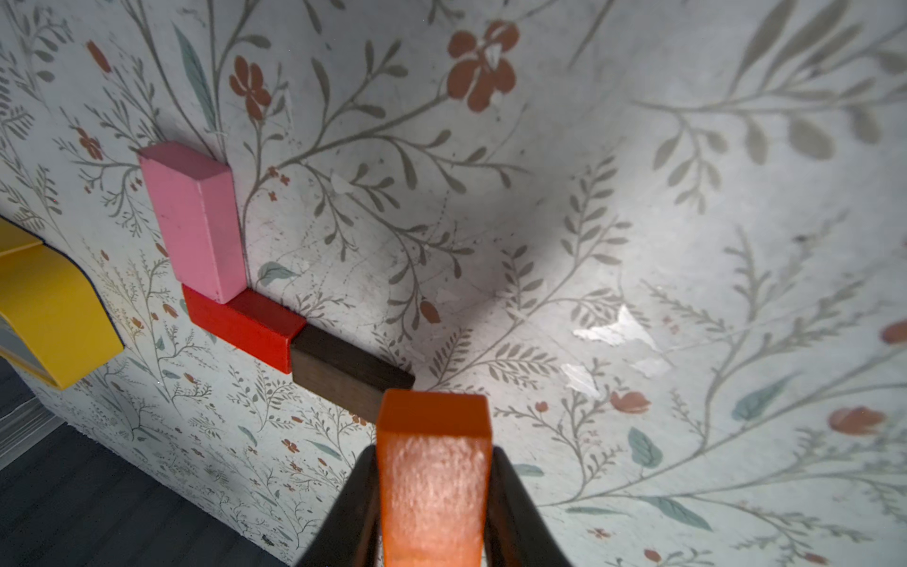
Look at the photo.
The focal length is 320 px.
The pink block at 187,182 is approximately 3cm in width.
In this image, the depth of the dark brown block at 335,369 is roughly 15cm.
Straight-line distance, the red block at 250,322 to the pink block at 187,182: 6cm.
